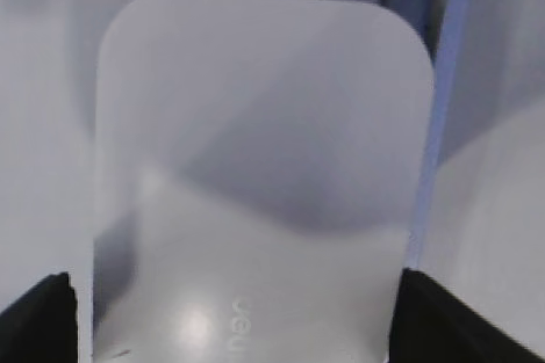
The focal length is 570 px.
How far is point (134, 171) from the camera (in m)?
0.110
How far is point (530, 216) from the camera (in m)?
0.154
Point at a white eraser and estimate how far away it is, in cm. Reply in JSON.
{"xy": [256, 222], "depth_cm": 11.2}
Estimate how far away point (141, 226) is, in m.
0.112
